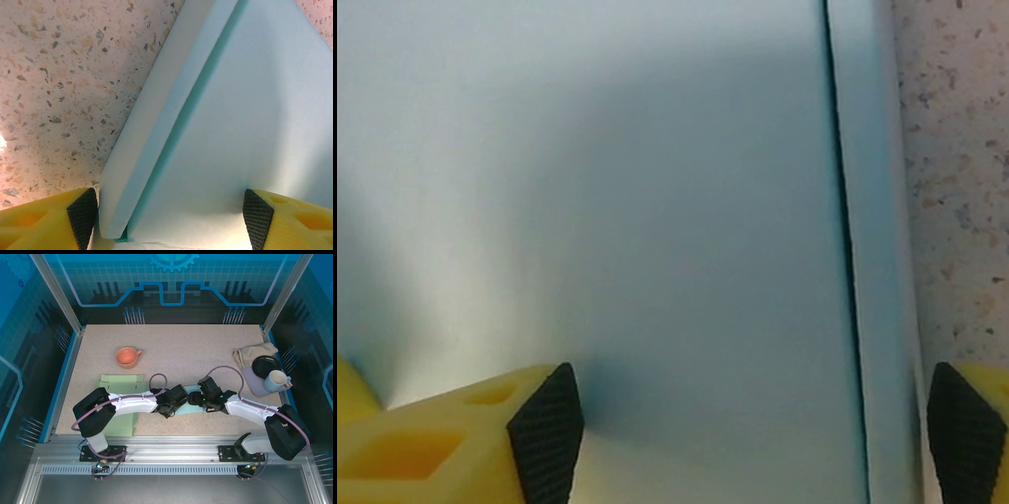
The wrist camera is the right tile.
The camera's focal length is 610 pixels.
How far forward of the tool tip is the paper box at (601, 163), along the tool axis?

15 mm

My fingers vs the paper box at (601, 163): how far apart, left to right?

left: 23 mm

